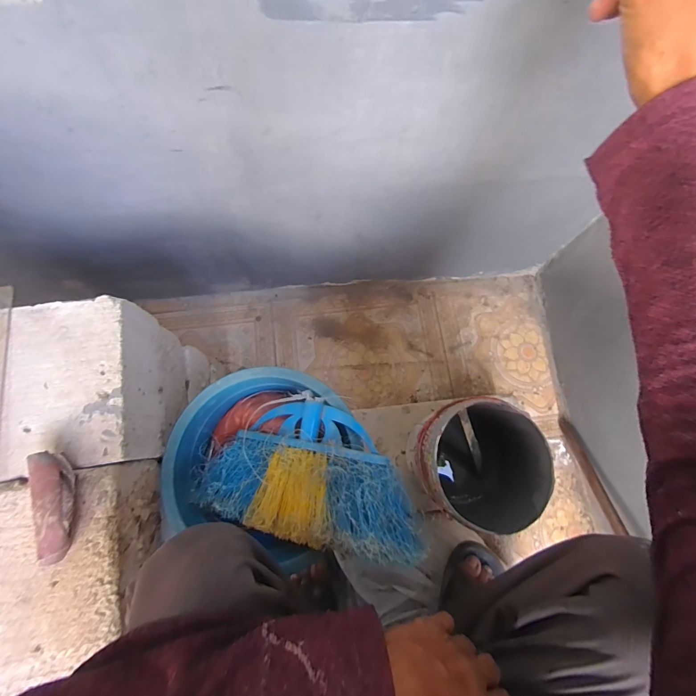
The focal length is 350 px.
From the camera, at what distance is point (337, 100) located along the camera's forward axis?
38.6 centimetres

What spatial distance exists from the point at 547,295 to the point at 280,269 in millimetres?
634

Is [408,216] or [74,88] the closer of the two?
[74,88]

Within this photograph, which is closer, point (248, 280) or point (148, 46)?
point (148, 46)

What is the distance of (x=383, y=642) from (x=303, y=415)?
0.274 m

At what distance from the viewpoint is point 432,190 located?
1.791ft

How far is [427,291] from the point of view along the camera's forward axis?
0.879 m

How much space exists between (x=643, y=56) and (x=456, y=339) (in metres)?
0.668

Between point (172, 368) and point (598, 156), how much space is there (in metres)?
0.578

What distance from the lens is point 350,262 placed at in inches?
29.91

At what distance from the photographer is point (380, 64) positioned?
1.165ft

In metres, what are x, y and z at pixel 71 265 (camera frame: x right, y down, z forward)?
(-0.521, -0.156, 0.655)

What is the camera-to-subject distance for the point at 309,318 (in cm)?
84.6

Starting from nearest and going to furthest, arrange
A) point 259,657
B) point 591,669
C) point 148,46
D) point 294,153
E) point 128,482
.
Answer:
1. point 259,657
2. point 591,669
3. point 148,46
4. point 128,482
5. point 294,153

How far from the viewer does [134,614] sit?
267mm

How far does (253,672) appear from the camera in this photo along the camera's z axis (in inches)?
8.92

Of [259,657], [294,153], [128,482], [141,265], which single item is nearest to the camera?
[259,657]

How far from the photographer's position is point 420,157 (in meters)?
0.477

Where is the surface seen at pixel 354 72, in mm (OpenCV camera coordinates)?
(7, -286, 360)

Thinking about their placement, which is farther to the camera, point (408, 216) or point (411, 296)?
point (411, 296)

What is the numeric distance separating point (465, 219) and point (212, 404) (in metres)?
0.532

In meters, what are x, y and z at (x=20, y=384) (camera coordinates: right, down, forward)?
(-0.371, 0.041, 0.394)

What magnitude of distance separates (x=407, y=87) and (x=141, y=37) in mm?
260
